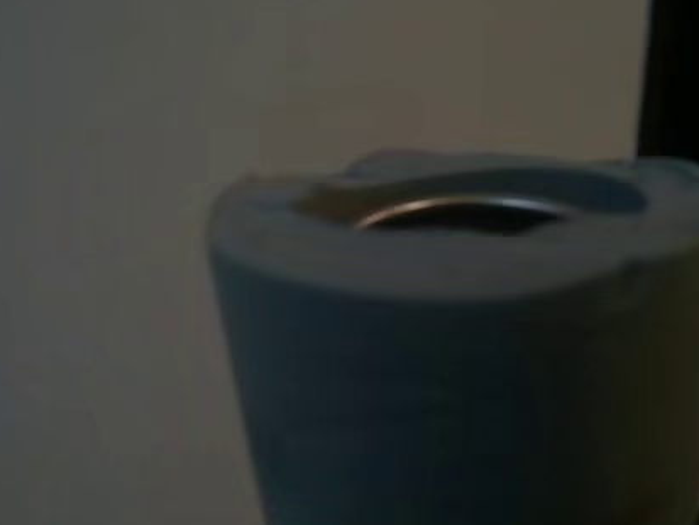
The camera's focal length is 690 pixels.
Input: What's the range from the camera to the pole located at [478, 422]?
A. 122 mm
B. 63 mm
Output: A
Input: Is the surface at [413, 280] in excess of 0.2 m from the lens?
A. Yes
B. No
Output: B
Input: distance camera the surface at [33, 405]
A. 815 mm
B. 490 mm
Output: B
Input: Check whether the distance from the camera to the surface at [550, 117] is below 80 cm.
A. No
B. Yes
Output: B
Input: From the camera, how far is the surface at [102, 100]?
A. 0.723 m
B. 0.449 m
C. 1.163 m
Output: B
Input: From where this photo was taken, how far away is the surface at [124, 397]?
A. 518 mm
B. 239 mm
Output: A
